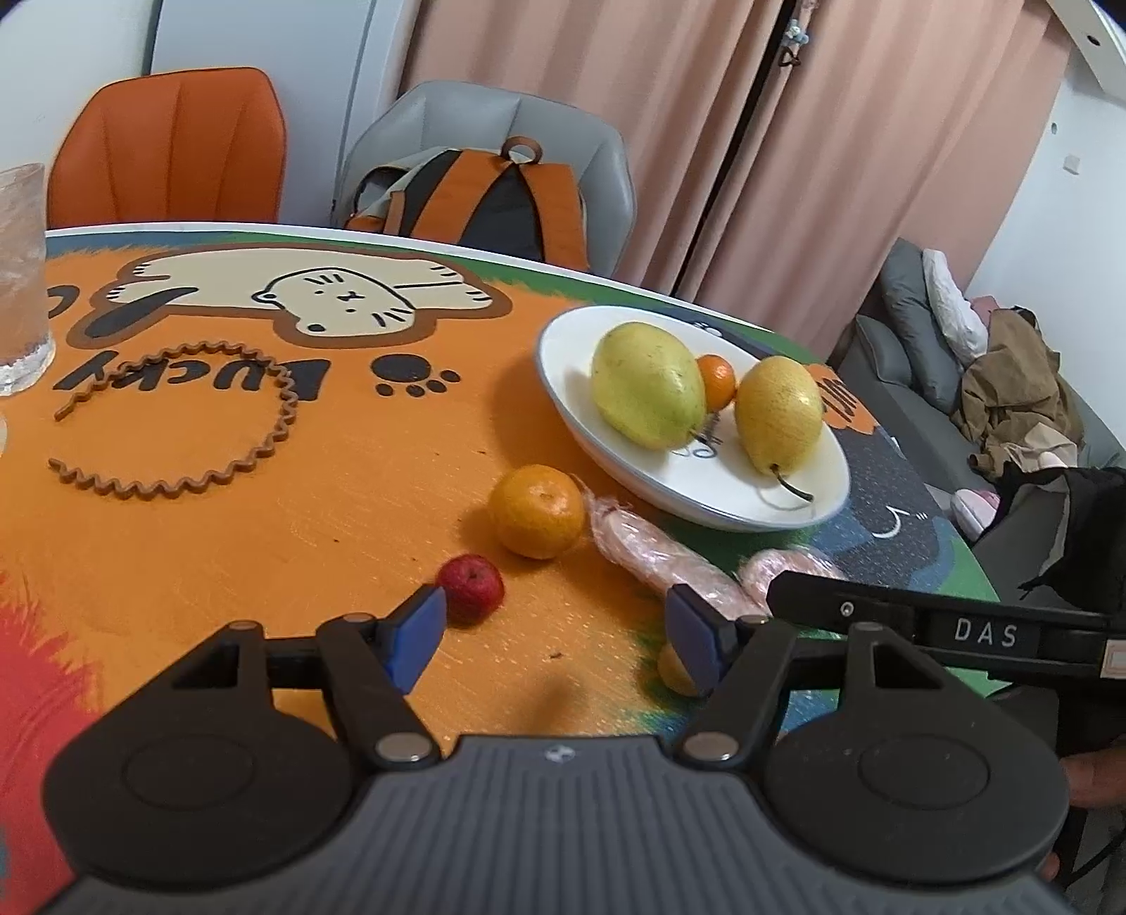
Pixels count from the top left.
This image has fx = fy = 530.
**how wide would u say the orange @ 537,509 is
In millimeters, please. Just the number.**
38

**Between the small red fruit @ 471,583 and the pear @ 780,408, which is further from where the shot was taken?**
pear

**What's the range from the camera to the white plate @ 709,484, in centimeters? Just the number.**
29.4

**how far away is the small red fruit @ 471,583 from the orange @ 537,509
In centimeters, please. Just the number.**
4.0

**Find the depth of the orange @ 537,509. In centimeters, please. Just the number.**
20.6

